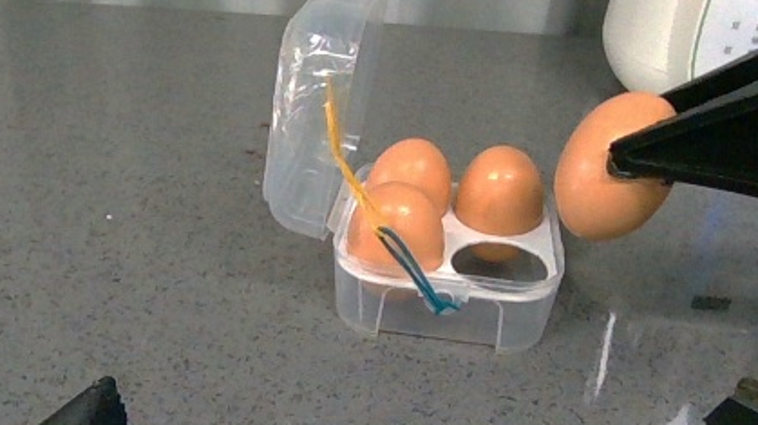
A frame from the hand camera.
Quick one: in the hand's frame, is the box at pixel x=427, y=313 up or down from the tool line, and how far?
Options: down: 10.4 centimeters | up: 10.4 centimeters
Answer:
down: 10.4 centimeters
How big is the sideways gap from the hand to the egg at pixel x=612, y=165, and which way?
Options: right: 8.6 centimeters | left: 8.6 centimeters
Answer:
right: 8.6 centimeters
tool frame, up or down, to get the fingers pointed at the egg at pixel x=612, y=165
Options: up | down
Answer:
down
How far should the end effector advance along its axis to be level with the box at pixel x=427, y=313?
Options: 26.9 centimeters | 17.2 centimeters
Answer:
17.2 centimeters
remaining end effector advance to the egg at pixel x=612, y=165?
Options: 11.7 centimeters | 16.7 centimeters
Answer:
16.7 centimeters
